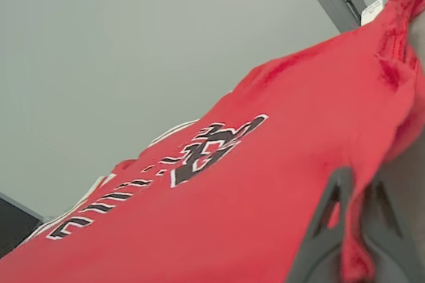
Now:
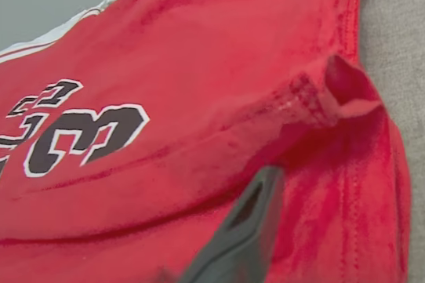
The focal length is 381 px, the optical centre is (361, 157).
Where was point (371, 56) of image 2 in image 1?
out of view
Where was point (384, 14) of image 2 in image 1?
out of view
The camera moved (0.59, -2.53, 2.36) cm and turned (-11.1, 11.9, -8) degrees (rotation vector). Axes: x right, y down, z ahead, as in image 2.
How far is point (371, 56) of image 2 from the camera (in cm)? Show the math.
Match in image 1: out of view, so can't triangulate
Estimated depth ~ 18.3 cm
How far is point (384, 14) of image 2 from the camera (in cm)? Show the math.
Match in image 1: out of view, so can't triangulate
Estimated depth ~ 19.9 cm
